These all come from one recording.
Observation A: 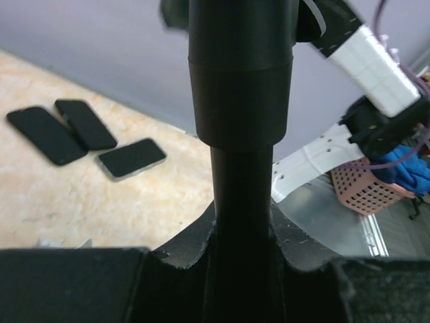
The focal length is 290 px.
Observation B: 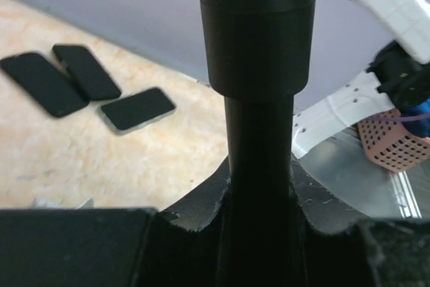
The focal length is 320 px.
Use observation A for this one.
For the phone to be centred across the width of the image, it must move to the right.
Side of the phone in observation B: left.
